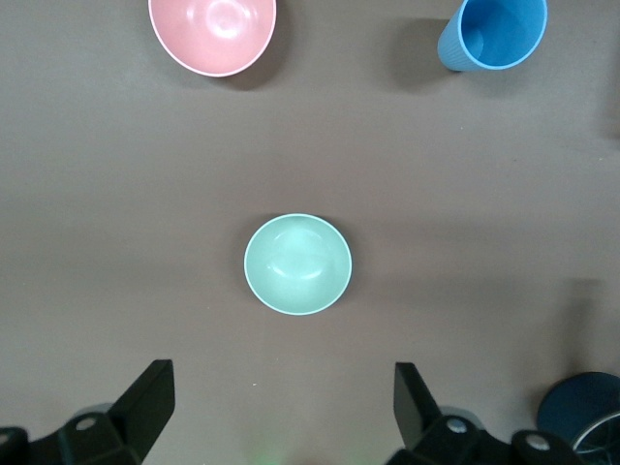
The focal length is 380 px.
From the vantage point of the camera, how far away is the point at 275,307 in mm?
484

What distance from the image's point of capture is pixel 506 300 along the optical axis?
525mm

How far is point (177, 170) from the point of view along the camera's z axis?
0.488 m

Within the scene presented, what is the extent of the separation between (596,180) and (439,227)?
0.684ft

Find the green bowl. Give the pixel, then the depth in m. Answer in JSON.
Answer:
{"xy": [297, 263], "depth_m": 0.511}

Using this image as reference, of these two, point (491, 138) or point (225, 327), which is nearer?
point (491, 138)

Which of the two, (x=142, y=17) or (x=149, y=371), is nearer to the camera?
(x=149, y=371)

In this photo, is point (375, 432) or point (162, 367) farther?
point (375, 432)

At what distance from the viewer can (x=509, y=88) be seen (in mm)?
455

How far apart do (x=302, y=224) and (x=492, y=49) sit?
0.300m

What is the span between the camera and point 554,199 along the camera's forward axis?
19.23 inches

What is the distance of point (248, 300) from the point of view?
534 mm

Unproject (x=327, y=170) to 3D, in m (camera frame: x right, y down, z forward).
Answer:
(0.020, -0.083, 0.485)

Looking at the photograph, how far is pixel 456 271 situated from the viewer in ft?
1.693

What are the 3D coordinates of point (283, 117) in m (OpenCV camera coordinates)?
(-0.036, -0.146, 0.469)

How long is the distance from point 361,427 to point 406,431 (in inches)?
20.29

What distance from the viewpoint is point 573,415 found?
0.495 m

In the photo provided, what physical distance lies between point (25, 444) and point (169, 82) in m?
0.443
